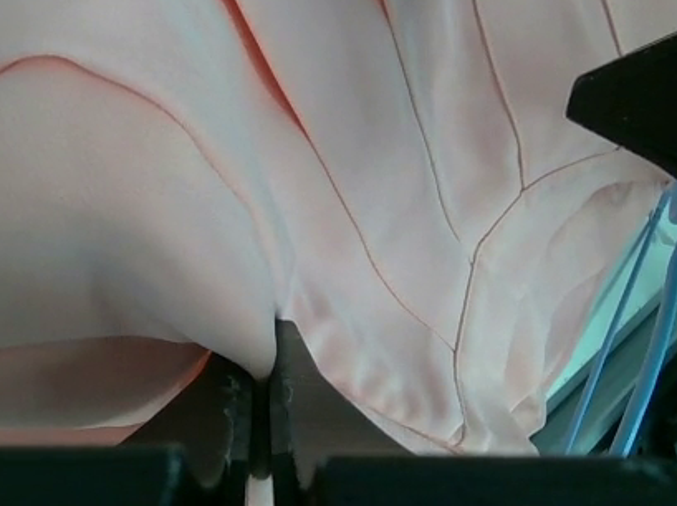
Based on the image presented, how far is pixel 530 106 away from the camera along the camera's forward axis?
0.250 metres

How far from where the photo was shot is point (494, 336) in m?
0.262

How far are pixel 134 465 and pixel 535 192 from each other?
24.9 cm

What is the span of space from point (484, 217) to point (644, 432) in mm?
187

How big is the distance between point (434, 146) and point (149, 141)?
12.6 cm

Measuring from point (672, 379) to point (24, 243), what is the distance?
0.372m

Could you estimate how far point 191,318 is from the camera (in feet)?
0.392

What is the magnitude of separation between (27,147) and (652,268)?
1.110 feet

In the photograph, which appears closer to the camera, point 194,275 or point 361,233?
point 194,275

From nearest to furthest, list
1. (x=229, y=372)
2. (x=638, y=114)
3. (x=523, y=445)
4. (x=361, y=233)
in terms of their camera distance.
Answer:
(x=229, y=372)
(x=638, y=114)
(x=361, y=233)
(x=523, y=445)

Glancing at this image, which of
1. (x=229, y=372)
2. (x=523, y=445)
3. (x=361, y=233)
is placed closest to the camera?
(x=229, y=372)

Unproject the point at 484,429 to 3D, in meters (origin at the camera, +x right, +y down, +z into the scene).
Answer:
(0.055, 0.067, 0.253)

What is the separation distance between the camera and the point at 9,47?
0.112 meters

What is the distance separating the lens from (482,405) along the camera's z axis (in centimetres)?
25.5

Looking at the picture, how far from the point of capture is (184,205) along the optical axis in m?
0.123

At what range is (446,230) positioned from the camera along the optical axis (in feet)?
0.774

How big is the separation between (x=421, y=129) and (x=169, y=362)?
123mm

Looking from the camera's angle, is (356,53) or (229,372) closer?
(229,372)

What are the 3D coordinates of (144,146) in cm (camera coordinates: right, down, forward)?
(-3.7, -2.1, 12.1)

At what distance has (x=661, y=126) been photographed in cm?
16.1

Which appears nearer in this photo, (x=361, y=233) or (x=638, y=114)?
(x=638, y=114)

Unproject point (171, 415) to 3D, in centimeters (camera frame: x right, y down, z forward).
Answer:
(-2.4, 2.3, 9.0)

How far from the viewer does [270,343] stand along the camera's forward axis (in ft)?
0.411
